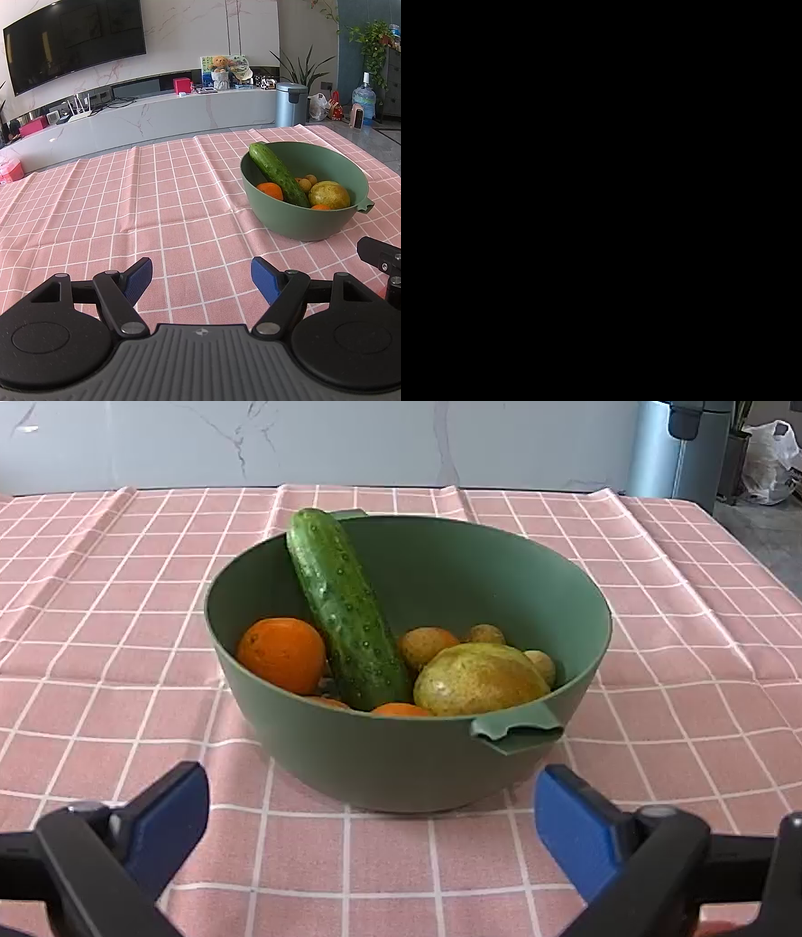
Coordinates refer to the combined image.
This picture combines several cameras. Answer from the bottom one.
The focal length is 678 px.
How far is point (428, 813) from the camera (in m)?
0.295
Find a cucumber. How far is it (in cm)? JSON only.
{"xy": [347, 608], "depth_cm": 33.6}
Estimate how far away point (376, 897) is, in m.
0.265
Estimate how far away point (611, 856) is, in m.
0.092
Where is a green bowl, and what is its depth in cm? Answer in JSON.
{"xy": [440, 765], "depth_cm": 26.3}
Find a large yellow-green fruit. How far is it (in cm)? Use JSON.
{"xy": [480, 678], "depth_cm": 29.9}
